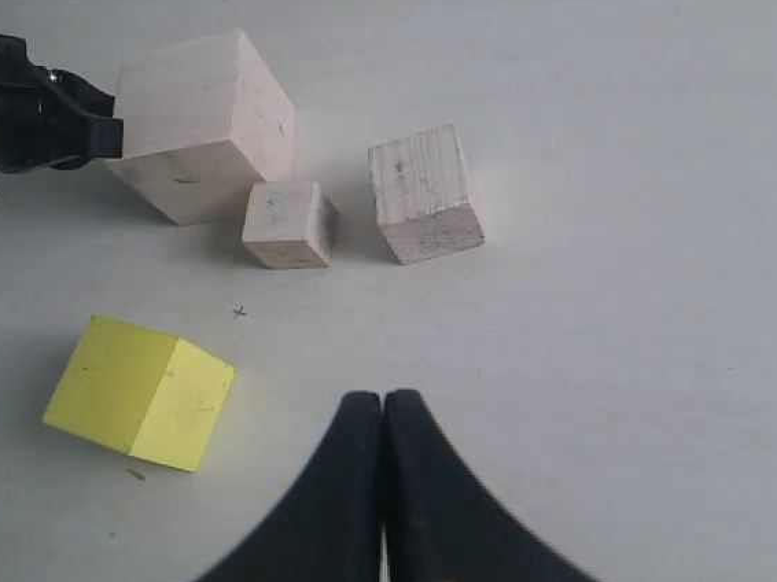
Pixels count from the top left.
The photo shows the smallest cube at (288,232), relative to the yellow cube at (139,393), on the right.
For it to be horizontally centred in the picture, the large cube at (206,114) would have to travel to the right.
The answer for where the large cube at (206,114) is vertically in the image relative to the yellow cube at (139,393) is up.
Vertical direction in the photo, the smallest cube at (288,232) to the large cube at (206,114): up.
